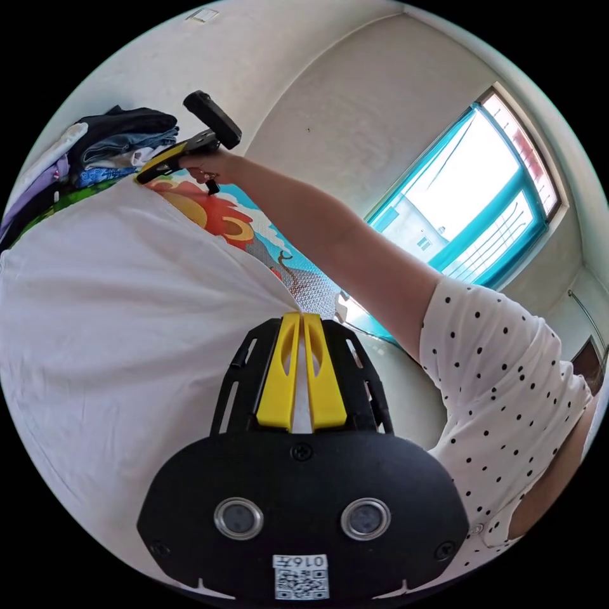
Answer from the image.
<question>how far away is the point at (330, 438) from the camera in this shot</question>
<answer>The point at (330, 438) is at a depth of 4.8 cm.</answer>
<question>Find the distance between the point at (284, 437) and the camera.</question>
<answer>The estimated depth of the point at (284, 437) from the camera is 4.9 cm.</answer>
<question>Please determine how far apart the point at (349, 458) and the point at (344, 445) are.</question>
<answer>The distance separating the point at (349, 458) and the point at (344, 445) is roughly 0.5 cm.</answer>
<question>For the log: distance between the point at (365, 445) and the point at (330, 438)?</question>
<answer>The straight-line distance between the point at (365, 445) and the point at (330, 438) is 1.2 cm.</answer>
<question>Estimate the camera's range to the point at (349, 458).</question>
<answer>The photo places the point at (349, 458) at a depth of 4.2 cm.</answer>
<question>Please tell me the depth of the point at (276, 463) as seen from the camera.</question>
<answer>The range from the camera to the point at (276, 463) is 4.1 cm.</answer>
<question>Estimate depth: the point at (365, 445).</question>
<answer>In this image, the depth of the point at (365, 445) is roughly 4.5 cm.</answer>
